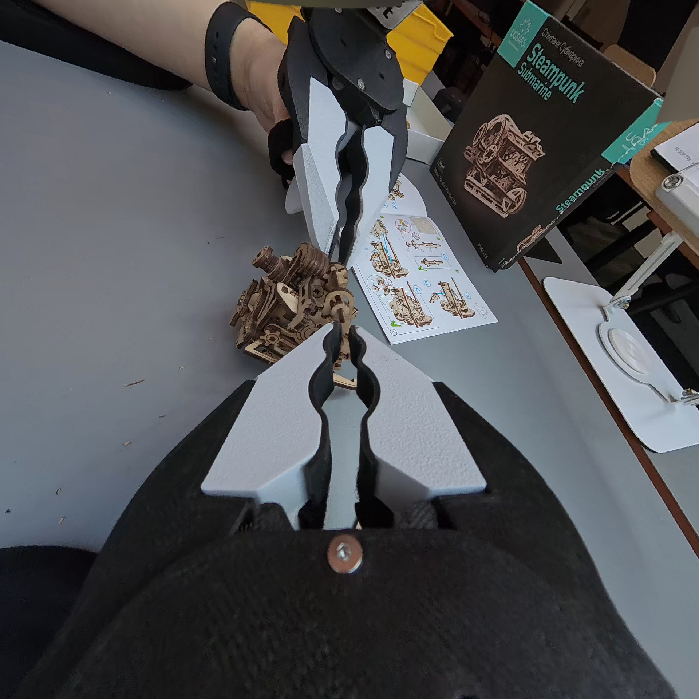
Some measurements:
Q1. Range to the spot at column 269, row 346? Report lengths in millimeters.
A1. ~159 millimeters

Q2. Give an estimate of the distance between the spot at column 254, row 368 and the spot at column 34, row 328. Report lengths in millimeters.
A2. ~107 millimeters

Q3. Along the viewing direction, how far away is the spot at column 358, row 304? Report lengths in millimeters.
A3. ~239 millimeters

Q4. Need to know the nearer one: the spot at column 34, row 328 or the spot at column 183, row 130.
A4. The spot at column 34, row 328

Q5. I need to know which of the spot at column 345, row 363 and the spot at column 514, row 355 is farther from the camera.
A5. The spot at column 514, row 355

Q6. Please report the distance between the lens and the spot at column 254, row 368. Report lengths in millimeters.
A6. ~179 millimeters

